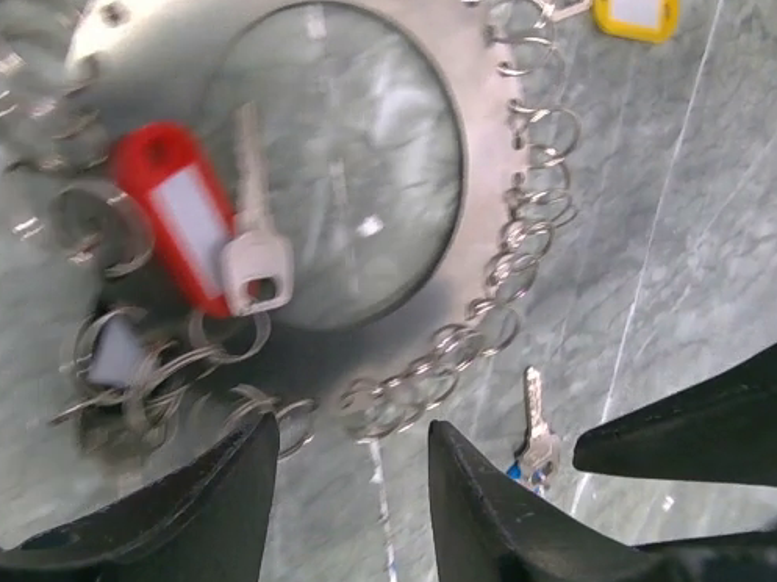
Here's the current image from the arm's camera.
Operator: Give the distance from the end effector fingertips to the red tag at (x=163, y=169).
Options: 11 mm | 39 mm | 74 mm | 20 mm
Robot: 74 mm
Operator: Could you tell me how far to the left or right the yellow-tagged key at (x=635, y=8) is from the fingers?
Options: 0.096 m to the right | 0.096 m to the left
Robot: 0.096 m to the right
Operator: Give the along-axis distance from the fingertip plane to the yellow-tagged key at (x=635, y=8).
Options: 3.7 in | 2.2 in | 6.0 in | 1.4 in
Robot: 6.0 in
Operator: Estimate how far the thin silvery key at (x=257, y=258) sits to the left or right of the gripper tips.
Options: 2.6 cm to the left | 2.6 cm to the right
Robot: 2.6 cm to the left
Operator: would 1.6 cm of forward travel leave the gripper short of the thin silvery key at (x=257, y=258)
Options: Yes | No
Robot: Yes
